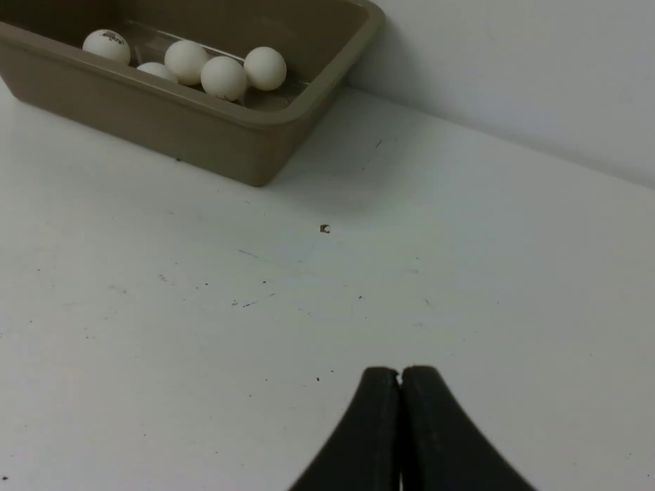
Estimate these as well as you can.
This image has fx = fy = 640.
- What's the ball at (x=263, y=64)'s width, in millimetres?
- approximately 39 millimetres
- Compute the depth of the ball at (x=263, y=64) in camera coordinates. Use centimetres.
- approximately 59.8 centimetres
